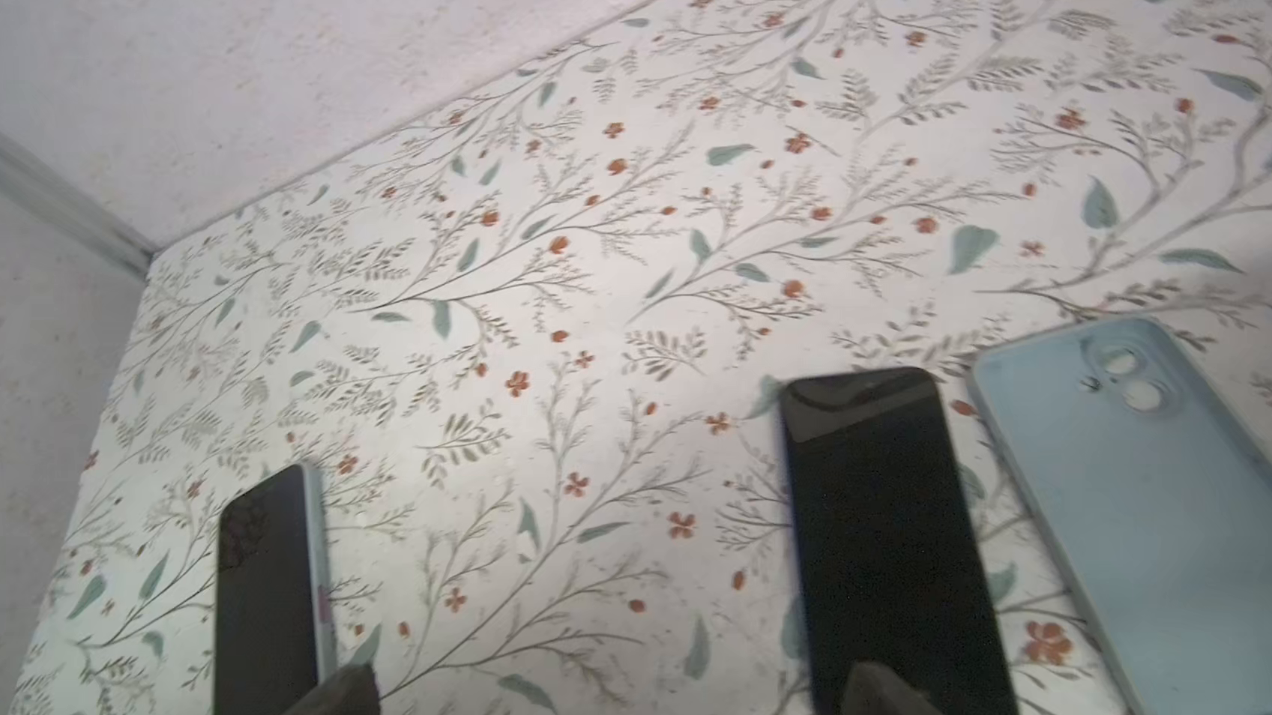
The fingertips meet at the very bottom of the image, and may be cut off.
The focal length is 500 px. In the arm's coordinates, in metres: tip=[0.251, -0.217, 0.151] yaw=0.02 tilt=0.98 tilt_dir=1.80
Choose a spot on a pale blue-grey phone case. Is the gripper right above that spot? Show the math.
Pale blue-grey phone case: at (1186, 548)
Going straight down, the gripper lands at: (704, 692)
Offset right in the picture ≈ 0.186 m
Offset up in the picture ≈ 0.044 m
Picture right, in the arm's axes = (cos(yaw), sin(yaw)) = (cos(0.02), sin(0.02)) = (1.000, 0.020)
Picture up, in the arm's axes = (-sin(yaw), cos(yaw)) = (-0.020, 1.000)
Move = offset right * picture right + offset up * picture up = 0.186 * (1.000, 0.020) + 0.044 * (-0.020, 1.000) = (0.185, 0.048) m
New position = tip + move = (0.251, -0.217) + (0.185, 0.048) = (0.436, -0.169) m
Length of the move = sqrt(0.185^2 + 0.048^2) = 0.191 m
Lined up (within 0.02 m)? 0.191 >= 0.02, so no
